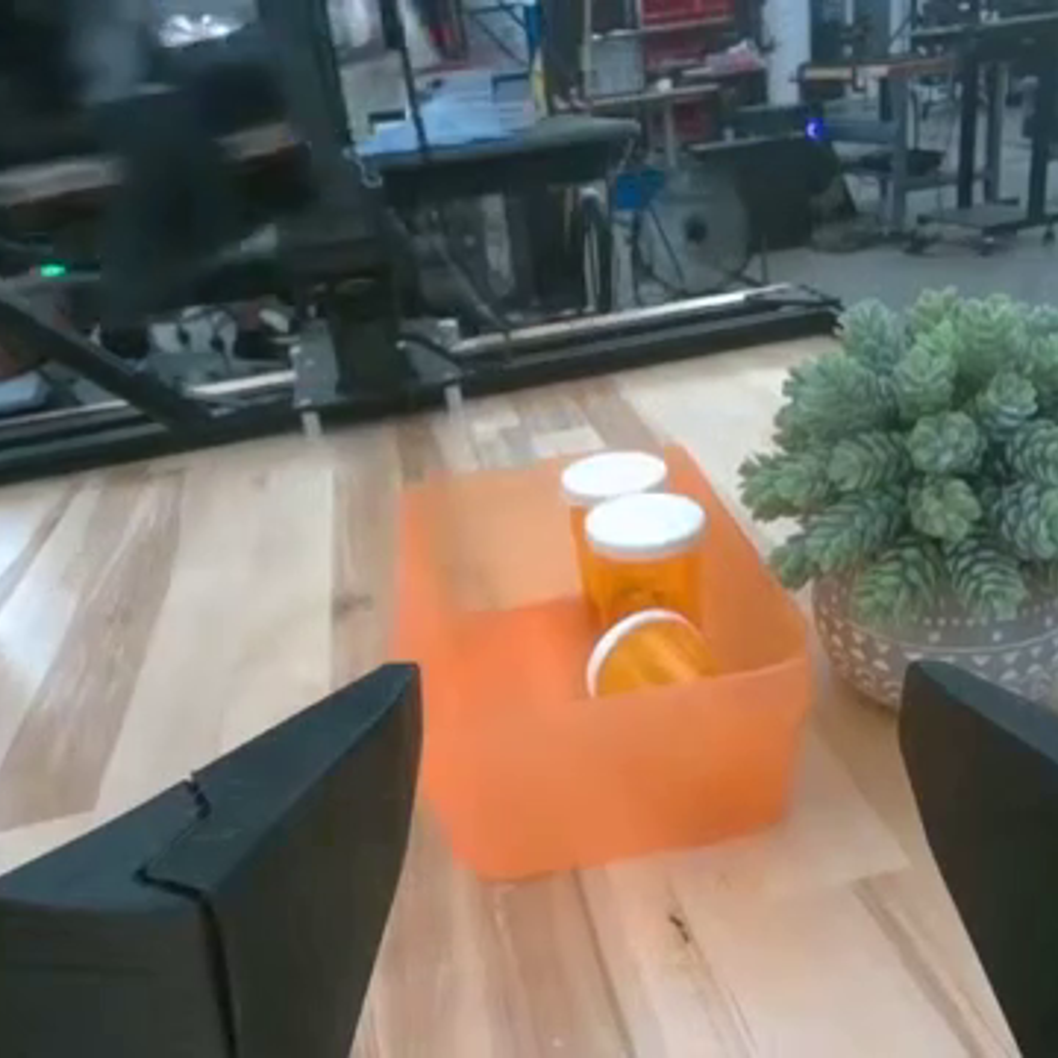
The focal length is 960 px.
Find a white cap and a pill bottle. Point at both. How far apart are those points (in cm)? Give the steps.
White cap: pixel (612, 474), depth ≈ 39.6 cm
Pill bottle: pixel (645, 527), depth ≈ 35.1 cm
Difference in the image plane ≈ 2.4 cm
Depth difference = 39.6 - 35.1 = 4.5 cm
Distance = √(difference in the image plane² + depth difference²) = √(2.4² + 4.5²) = 5.1 cm
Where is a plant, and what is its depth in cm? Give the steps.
Position in the image: (991, 451)
Opposite edges: (972, 300), (981, 611)
Apparent size = √((981 - 972)² + (611 - 300)²) = 311 px
Real size ≈ 10.0 cm
Distance = focal length × real size / apparent size = 960 × 10.0 / 311 = 30.9 cm
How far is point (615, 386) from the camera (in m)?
0.73
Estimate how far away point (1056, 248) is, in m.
3.63
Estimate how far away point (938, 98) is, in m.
3.41
